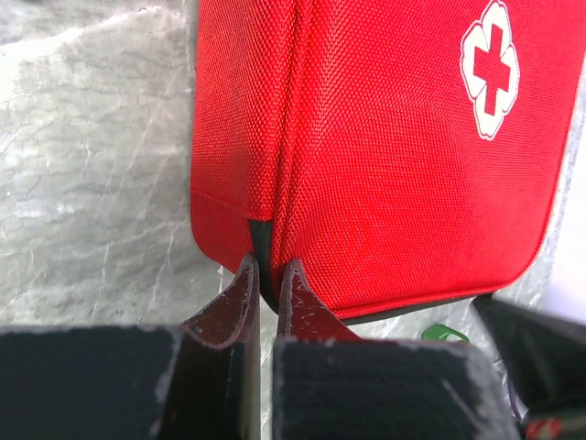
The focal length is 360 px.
Checking: how far is point (x=333, y=116) from my camera right now?
1) 13.3 cm
2) 9.0 cm
1

the camera and point (x=110, y=231) less than 14 cm apart?
1) Yes
2) No
2

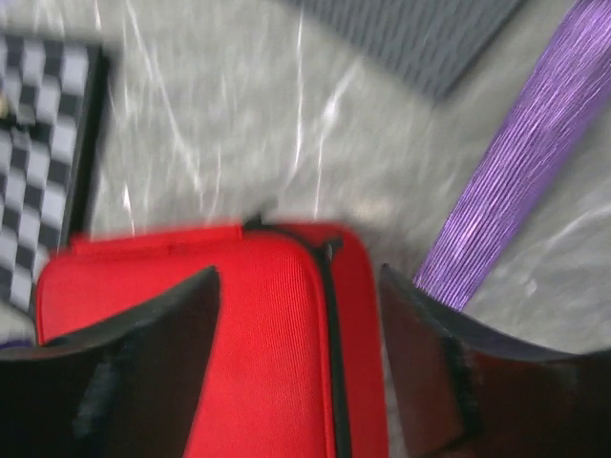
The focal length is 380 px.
Checking: how far is point (x=446, y=285) from my camera right now?
1) 44.9 cm
2) 22.5 cm
2

the camera and point (x=428, y=288) less than 40 cm apart?
1) No
2) Yes
2

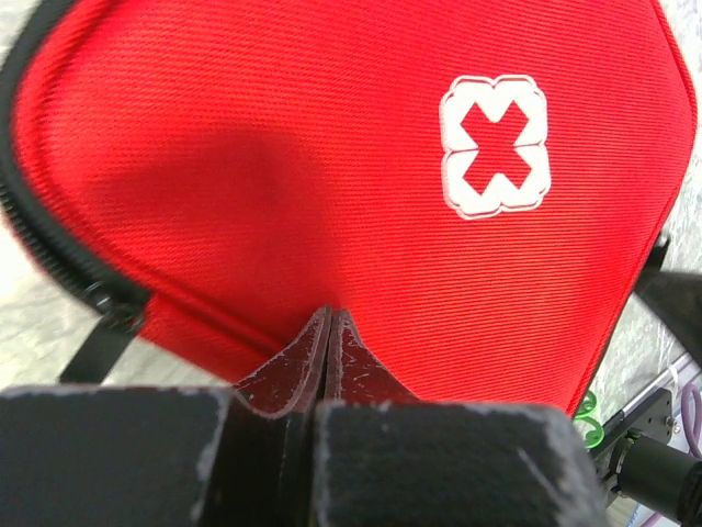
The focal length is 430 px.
Checking: how far is point (x=610, y=332) from my camera right now?
1) 37.4 cm
2) 21.9 cm
2

the camera and point (x=340, y=24) less than 11 cm apart?
1) Yes
2) No
2

